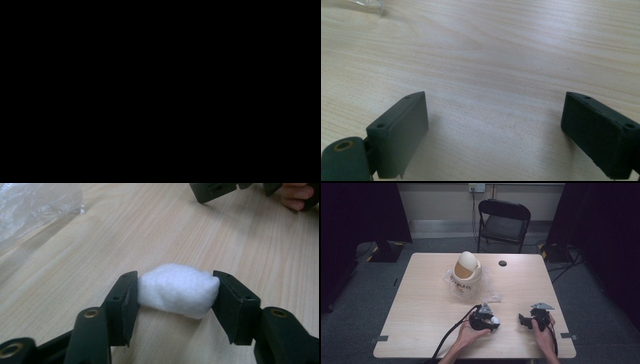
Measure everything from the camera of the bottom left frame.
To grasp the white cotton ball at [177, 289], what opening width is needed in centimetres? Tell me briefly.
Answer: Maybe 2.7 cm.
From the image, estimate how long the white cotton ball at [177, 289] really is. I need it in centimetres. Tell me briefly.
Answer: Approximately 4.2 cm.
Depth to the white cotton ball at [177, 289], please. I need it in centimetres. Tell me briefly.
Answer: The camera is 8.1 cm from the white cotton ball at [177, 289].
